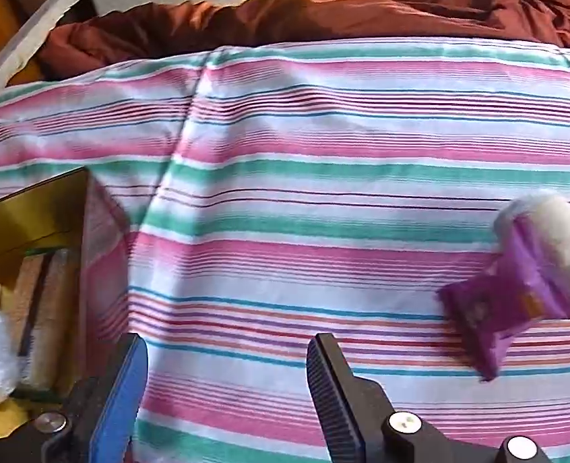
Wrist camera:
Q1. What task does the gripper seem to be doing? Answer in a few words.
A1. Sorting items into a box

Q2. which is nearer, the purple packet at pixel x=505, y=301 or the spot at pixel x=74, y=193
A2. the purple packet

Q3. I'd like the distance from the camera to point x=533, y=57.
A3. Close to 308 millimeters.

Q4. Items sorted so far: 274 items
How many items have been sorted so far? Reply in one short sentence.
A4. So far, 274 items have been sorted.

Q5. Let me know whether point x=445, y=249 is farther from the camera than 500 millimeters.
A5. No.

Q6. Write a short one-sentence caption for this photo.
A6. A gripper reaches over a colourful striped cloth between an open box and a purple item.

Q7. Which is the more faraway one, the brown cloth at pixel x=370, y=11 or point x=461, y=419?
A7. The brown cloth at pixel x=370, y=11, by depth.

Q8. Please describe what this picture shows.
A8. A gripper's dark fingers are over a striped cloth, with an open box holding some items on the left, a purple object and a whitish rounded object on the right, and reddish-brown fabric along the top.

